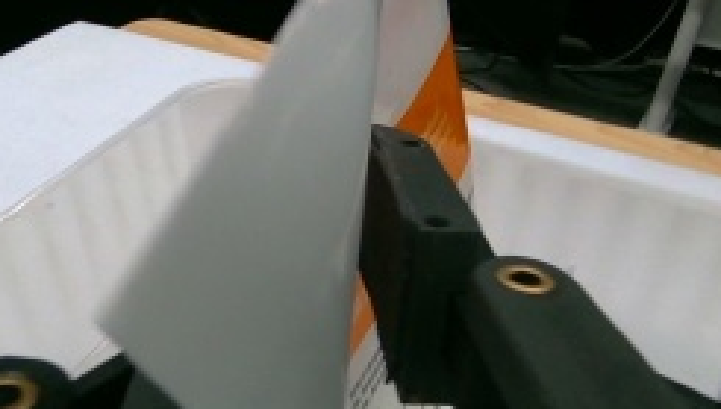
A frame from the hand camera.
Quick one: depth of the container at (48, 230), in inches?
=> ~7.4 inches
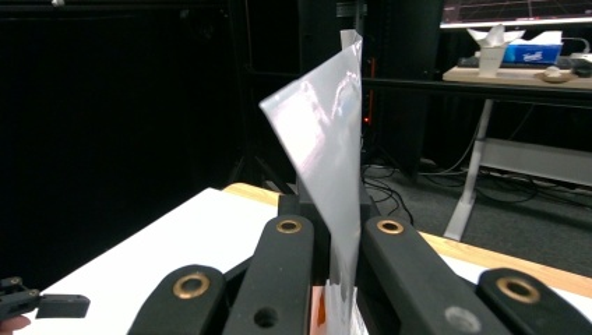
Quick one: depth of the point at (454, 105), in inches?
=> ~68.7 inches
